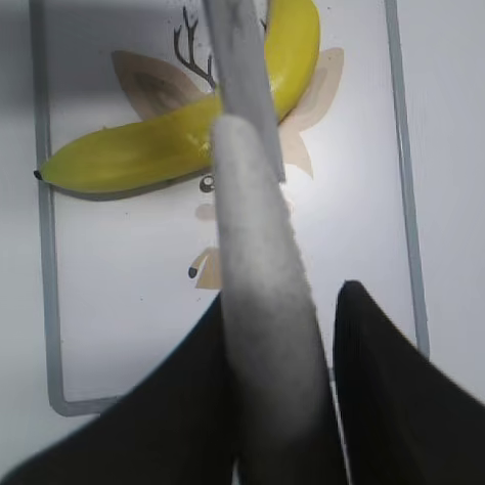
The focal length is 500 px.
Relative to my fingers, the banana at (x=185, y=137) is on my left.
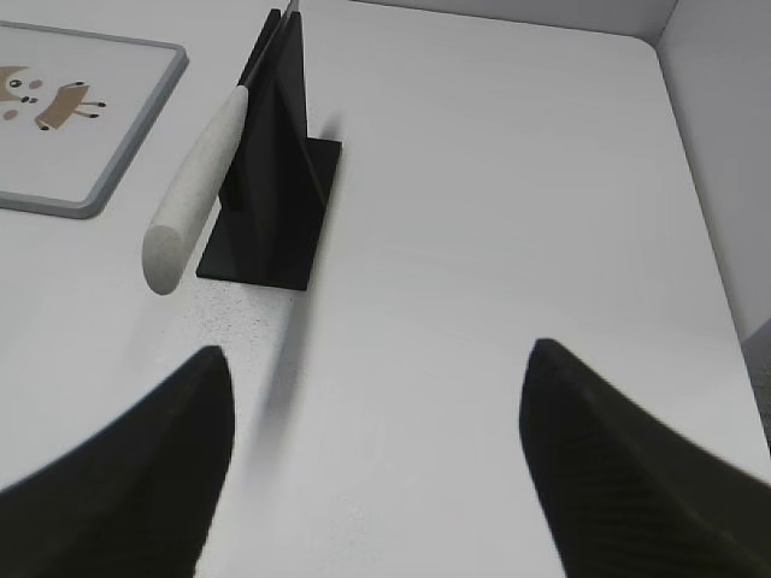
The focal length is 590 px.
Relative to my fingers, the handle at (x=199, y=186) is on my left.
